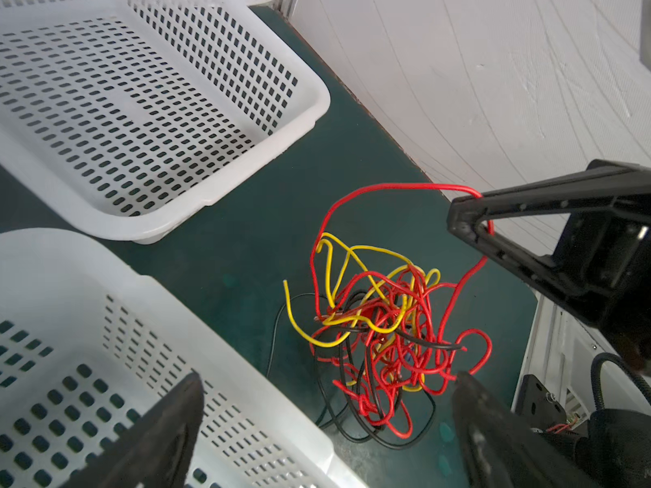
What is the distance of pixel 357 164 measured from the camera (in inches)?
16.99

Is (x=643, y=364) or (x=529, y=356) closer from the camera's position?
(x=643, y=364)

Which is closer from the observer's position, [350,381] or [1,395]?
[1,395]

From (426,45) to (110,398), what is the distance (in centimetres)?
58.5

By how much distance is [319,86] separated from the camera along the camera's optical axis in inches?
11.73

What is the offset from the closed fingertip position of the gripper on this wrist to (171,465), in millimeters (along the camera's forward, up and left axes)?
(-19, -9, 41)

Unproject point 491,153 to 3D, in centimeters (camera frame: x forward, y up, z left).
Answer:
(46.7, 14.8, -28.7)

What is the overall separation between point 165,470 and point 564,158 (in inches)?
21.86

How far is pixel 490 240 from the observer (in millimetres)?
140

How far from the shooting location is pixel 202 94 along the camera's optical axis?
0.35m

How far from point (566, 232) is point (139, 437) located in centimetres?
18.9

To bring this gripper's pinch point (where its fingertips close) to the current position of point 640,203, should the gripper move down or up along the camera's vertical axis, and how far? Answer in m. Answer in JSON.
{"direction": "up", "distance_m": 0.063}

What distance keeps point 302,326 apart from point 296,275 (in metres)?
0.05

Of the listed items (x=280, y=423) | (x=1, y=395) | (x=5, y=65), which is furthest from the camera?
(x=5, y=65)

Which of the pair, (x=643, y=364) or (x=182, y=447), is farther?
(x=643, y=364)

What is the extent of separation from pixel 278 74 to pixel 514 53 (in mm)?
345

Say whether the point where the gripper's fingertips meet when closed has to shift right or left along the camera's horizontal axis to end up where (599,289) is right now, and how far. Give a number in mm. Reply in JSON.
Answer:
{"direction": "right", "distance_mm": 122}

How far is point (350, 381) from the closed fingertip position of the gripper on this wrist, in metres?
0.21

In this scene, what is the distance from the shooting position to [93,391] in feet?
0.66

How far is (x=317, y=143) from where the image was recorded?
41.4 centimetres

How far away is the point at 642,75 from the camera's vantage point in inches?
12.71

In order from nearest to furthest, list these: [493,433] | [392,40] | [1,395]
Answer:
[493,433]
[1,395]
[392,40]

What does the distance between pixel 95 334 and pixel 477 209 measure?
0.25 meters

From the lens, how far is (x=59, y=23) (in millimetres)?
308

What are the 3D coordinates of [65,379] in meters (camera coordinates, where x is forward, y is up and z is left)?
(0.197, -0.089, 0.184)

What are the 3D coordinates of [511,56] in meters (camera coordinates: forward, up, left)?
(0.389, 0.257, -0.272)

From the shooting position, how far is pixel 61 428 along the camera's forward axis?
0.19 meters
